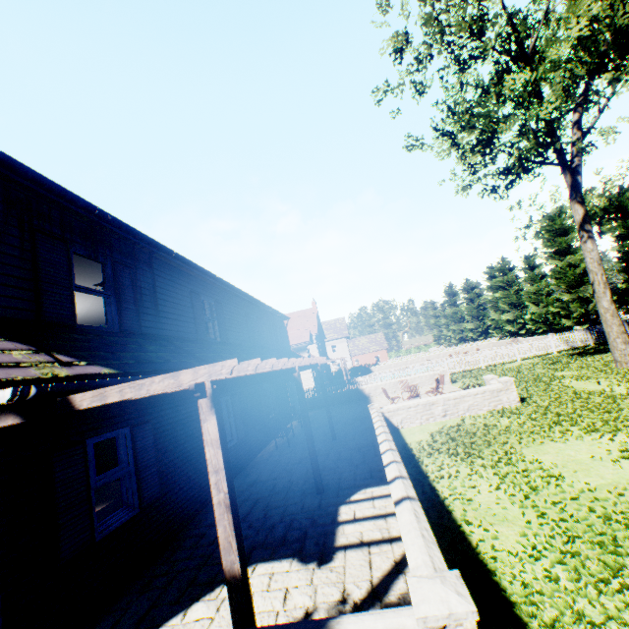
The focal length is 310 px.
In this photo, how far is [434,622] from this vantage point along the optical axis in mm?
2350

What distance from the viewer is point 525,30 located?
13.1 meters

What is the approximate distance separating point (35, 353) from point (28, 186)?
305 centimetres

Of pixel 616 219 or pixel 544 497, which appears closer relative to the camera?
pixel 544 497

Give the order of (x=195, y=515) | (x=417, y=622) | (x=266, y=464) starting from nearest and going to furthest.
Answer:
(x=417, y=622) < (x=195, y=515) < (x=266, y=464)

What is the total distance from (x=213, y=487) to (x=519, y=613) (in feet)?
13.2

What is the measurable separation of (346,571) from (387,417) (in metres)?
7.96

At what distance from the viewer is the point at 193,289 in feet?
33.9

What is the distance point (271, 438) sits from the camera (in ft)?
48.0

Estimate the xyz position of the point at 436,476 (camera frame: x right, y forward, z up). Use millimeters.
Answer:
(2851, 7328, -3767)

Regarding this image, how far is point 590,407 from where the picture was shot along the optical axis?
941cm

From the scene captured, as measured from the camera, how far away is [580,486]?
5.96m

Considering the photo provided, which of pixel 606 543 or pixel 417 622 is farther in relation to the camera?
pixel 606 543

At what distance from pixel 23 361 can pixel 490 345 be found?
53.3 metres

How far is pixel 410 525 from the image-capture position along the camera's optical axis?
382 cm

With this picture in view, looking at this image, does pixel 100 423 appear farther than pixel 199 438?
No

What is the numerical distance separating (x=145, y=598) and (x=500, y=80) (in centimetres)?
2157

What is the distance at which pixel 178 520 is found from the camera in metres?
7.04

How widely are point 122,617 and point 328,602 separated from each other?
3126 millimetres

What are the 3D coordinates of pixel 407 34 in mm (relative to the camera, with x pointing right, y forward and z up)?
(3864, 13086, 11634)

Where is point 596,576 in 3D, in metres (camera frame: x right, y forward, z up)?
(3.69, 4.12, -3.43)

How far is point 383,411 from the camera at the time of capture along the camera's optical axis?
12164mm

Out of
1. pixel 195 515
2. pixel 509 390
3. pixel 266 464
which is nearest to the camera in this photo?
pixel 195 515
